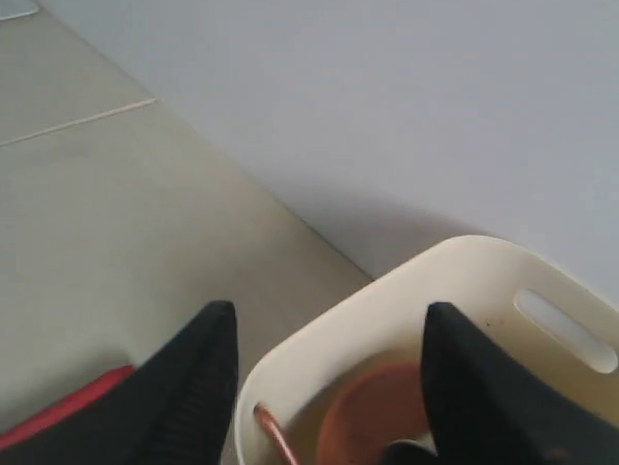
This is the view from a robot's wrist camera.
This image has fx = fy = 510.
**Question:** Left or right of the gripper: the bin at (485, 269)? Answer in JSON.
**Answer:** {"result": "right"}

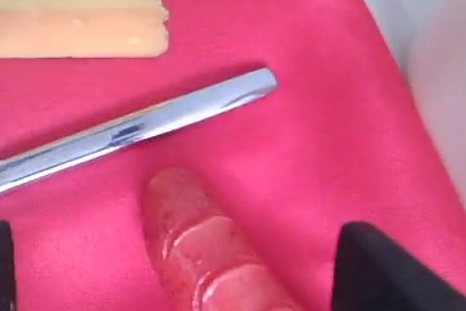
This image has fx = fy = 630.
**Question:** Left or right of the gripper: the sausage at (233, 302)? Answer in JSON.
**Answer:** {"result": "right"}

